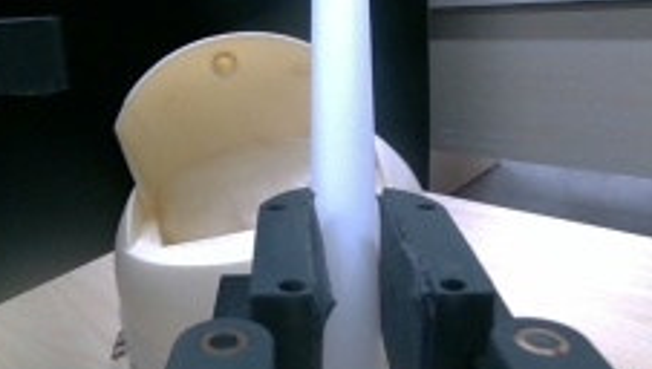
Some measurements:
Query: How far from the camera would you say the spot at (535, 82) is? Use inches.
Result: 64.9in.
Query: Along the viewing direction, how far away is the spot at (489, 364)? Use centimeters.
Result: 7.2cm.
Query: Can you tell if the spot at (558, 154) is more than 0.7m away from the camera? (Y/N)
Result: Y.
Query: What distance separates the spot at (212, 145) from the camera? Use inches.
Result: 10.1in.
